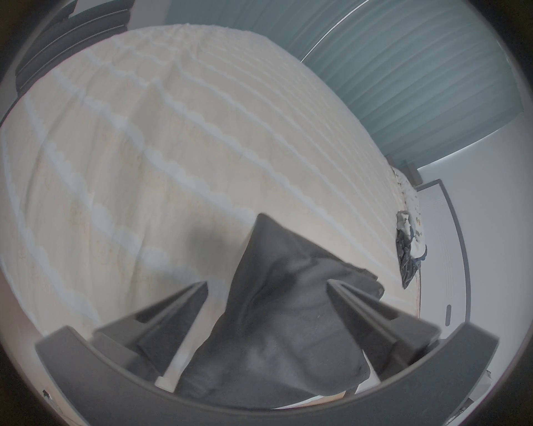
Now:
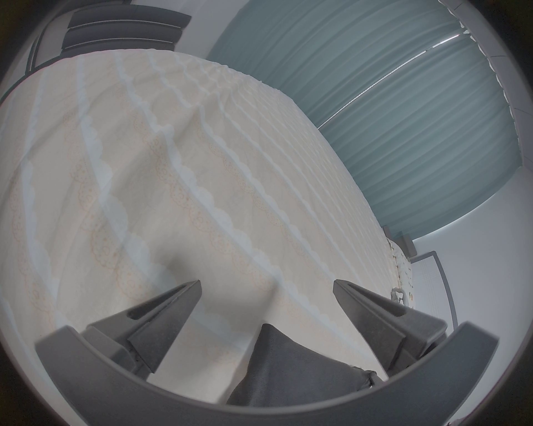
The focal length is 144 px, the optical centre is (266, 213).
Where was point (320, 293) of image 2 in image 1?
[313, 187]
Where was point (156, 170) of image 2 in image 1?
[155, 106]
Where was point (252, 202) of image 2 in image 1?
[236, 116]
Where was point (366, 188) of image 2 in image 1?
[364, 116]
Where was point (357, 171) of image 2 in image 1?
[352, 99]
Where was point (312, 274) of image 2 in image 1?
[303, 171]
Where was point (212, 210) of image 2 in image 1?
[203, 123]
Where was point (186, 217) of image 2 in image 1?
[184, 129]
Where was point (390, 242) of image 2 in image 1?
[393, 169]
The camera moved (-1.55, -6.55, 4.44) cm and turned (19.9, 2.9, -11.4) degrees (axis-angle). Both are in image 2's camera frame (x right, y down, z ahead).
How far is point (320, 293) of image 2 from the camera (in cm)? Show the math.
Match in image 1: (313, 187)
Lens distortion: too large to triangulate
Estimated depth ≈ 19.1 cm
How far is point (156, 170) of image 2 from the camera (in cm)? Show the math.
Match in image 1: (155, 106)
Lens distortion: too large to triangulate
Estimated depth ≈ 11.0 cm
